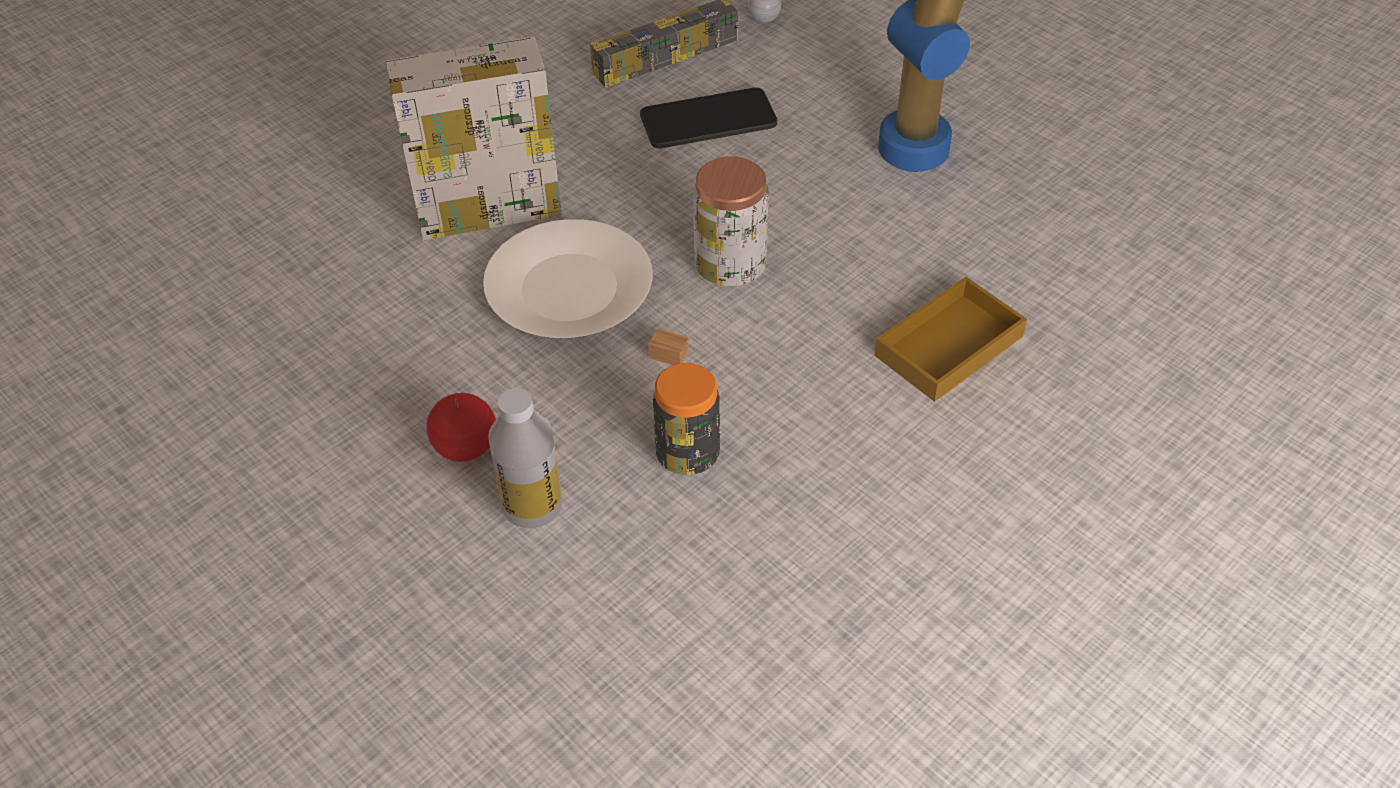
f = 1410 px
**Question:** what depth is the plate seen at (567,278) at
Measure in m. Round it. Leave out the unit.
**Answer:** 1.5

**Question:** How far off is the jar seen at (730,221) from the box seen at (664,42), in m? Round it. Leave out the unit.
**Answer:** 0.4

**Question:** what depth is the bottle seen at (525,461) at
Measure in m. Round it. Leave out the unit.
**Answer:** 1.3

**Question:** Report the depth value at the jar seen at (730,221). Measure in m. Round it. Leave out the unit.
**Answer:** 1.5

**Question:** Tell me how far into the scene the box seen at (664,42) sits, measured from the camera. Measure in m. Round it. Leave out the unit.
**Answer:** 1.8

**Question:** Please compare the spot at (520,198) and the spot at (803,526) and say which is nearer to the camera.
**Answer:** spot at (803,526)

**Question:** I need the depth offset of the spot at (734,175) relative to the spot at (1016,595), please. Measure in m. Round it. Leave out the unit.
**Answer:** 0.2

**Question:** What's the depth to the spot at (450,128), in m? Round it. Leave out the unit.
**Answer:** 1.5

